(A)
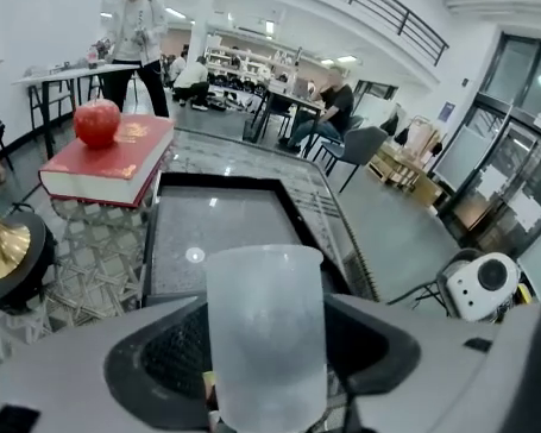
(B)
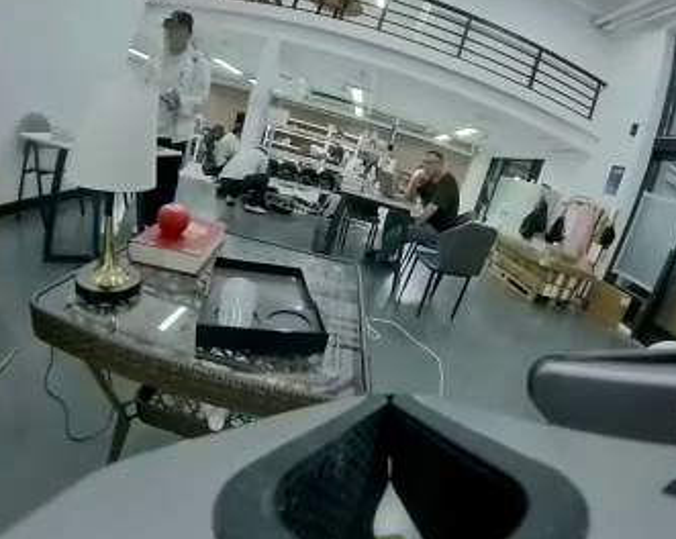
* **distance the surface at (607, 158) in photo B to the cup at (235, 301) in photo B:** 5.4 meters
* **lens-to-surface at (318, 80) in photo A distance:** 4.0 meters
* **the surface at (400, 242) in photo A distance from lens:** 1.7 meters
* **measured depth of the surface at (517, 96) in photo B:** 3.7 meters
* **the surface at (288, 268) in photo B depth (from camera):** 0.8 meters
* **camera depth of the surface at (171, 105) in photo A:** 2.5 meters
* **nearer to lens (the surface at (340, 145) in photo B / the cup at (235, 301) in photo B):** the cup at (235, 301) in photo B
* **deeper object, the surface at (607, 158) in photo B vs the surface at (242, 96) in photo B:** the surface at (242, 96) in photo B
